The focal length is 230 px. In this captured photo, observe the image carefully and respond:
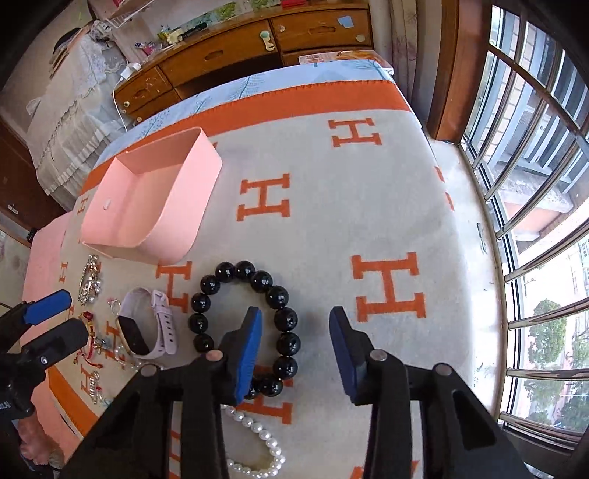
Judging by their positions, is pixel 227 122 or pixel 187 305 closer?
pixel 187 305

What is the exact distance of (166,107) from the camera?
30.30 inches

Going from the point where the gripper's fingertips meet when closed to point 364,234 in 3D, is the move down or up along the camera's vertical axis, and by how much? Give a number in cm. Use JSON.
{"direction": "up", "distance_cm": 5.0}

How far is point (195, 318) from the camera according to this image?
0.146m

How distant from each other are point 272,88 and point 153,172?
0.661ft

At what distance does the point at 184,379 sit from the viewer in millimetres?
60

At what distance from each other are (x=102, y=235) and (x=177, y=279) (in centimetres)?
16.4

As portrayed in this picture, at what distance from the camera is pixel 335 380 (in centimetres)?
12.2

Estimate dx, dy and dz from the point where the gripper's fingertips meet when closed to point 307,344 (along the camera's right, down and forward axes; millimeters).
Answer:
(7, 21, 5)

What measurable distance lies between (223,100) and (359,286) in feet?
1.088

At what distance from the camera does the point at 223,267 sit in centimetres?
15.4

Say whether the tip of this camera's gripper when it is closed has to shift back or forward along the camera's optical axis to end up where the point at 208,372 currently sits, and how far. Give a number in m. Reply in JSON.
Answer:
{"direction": "back", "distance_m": 0.064}

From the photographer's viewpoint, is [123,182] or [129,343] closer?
[129,343]

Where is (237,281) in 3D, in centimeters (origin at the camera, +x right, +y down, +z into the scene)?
(-4.2, 2.0, 16.1)

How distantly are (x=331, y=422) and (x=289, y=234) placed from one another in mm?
134

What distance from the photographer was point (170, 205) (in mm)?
149

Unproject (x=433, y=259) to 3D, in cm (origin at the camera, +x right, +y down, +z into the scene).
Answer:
(9.5, 0.4, 13.4)

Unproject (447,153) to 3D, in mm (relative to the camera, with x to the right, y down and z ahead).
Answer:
(492, -325, 556)

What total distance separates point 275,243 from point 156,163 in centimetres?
20.7

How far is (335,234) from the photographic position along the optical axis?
0.157m

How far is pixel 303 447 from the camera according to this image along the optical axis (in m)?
0.108

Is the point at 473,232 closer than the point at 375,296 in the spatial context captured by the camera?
No

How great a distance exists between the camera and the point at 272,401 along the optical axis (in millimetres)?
125

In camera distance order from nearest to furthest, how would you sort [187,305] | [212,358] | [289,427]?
[212,358]
[289,427]
[187,305]

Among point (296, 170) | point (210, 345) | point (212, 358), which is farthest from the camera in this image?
point (296, 170)

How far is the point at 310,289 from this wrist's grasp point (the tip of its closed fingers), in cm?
2.4

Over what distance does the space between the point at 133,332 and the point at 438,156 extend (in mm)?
815
